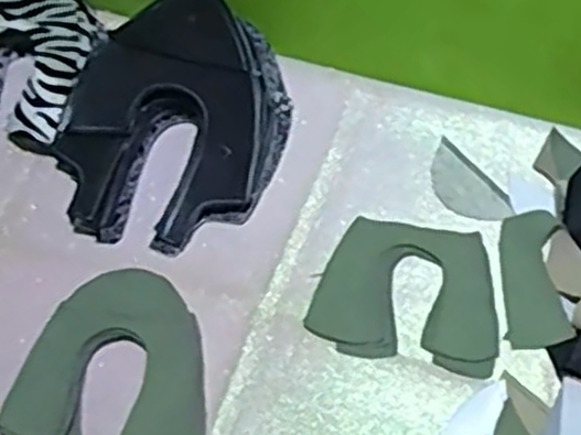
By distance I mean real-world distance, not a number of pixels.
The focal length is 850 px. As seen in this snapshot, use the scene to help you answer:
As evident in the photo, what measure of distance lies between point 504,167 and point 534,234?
88 mm

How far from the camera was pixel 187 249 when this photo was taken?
804 mm

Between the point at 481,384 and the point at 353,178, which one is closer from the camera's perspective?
the point at 481,384

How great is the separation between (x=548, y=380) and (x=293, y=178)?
0.309 metres

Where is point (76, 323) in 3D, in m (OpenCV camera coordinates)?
(-0.186, 0.093, 0.761)

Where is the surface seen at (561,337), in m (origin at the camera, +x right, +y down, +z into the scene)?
(0.232, 0.102, 0.708)

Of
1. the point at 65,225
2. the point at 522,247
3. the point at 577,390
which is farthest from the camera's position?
the point at 65,225

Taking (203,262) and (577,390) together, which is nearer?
(577,390)

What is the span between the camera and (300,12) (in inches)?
34.97

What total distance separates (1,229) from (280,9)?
35.3cm

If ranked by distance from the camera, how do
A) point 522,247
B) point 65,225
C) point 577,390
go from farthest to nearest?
point 65,225 → point 522,247 → point 577,390

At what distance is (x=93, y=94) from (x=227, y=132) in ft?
0.453

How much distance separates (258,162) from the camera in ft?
2.666

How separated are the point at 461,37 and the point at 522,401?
1.225 feet

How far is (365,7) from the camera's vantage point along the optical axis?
864 millimetres

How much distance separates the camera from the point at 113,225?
2.714ft

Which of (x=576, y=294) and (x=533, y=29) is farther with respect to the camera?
(x=533, y=29)

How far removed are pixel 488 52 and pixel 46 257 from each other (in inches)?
18.74

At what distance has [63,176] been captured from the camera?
2.855 ft

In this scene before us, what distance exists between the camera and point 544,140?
0.808m

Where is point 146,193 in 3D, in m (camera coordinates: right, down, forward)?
(-0.139, -0.023, 0.847)

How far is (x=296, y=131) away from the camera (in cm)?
86.6

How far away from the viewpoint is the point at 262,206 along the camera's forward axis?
2.701 feet
